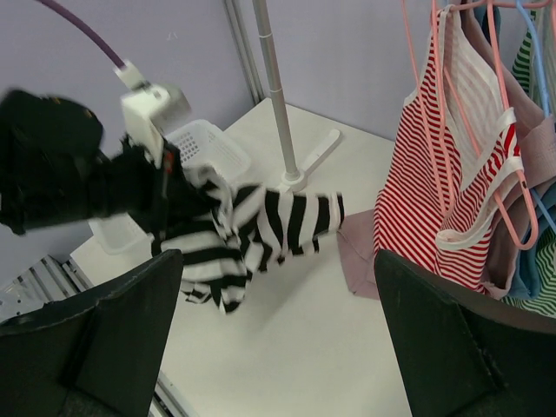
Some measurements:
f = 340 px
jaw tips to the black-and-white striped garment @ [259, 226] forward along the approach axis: 193 millimeters
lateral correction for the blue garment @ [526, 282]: right
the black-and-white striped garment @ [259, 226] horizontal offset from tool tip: 26 millimeters left
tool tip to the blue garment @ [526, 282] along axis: 104 millimeters
